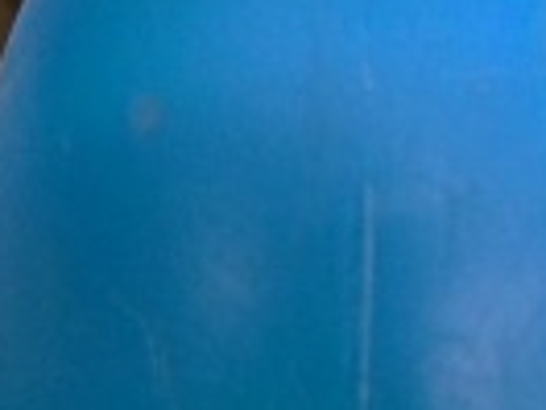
Input: depth of the surface at <382, 213>
Output: Maybe 6.6 centimetres.
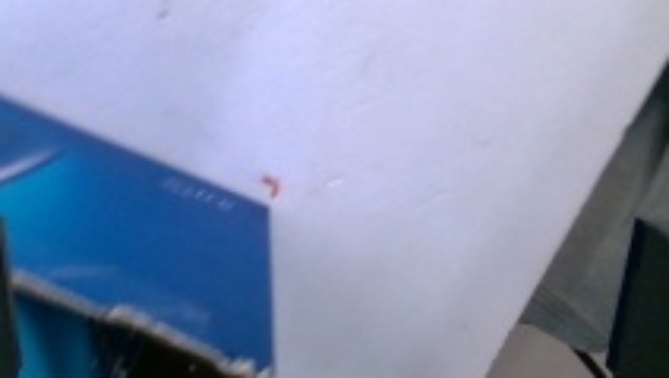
Input: depth of the surface at <396, 354>
Output: Maybe 36.1 centimetres.
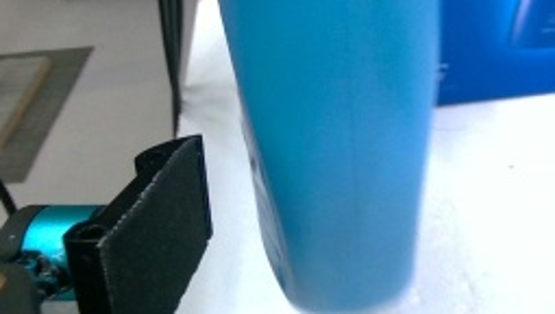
Input: depth of the surface at <136, 129>
Output: Maybe 138.0 centimetres.
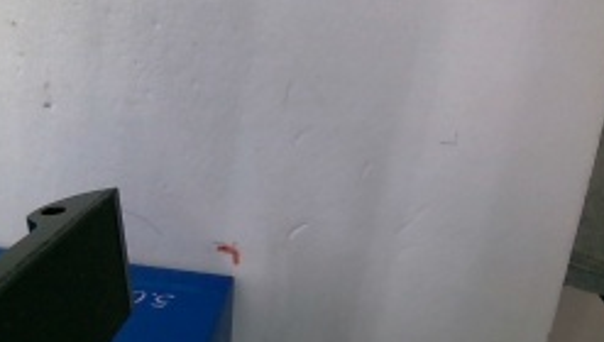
Input: depth of the surface at <179, 321>
Output: Maybe 19.0 centimetres.
